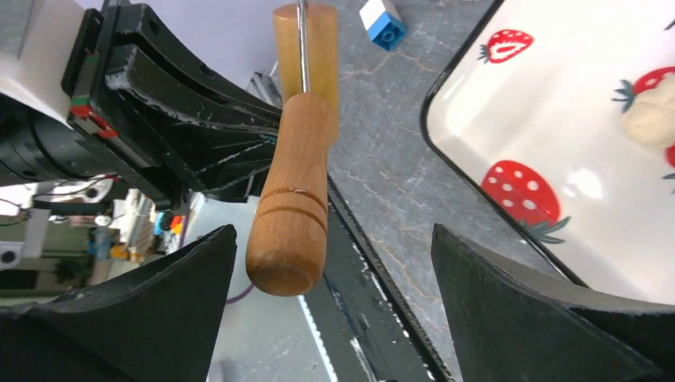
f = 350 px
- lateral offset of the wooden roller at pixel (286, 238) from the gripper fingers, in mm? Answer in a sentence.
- Measured sideways from the fingers, the position of the wooden roller at pixel (286, 238) is 15 millimetres to the left.
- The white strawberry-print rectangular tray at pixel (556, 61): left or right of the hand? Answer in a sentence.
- To bring the tool in line with the white strawberry-print rectangular tray at pixel (556, 61), nudge it right.
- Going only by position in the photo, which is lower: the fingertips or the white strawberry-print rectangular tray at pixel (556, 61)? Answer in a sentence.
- In the photo, the fingertips appear lower than the white strawberry-print rectangular tray at pixel (556, 61).
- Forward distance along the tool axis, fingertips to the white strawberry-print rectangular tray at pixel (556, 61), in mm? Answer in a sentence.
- Only counting the approach direction, the white strawberry-print rectangular tray at pixel (556, 61) is forward of the fingertip plane by 169 millimetres.
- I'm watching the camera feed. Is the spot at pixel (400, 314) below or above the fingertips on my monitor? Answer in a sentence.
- In the image, the spot at pixel (400, 314) is below the fingertips.
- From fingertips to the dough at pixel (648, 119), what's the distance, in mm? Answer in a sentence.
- Measured from the fingertips, the dough at pixel (648, 119) is 200 millimetres away.
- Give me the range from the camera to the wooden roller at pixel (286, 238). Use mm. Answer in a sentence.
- Looking through the camera, the wooden roller at pixel (286, 238) is about 115 millimetres away.
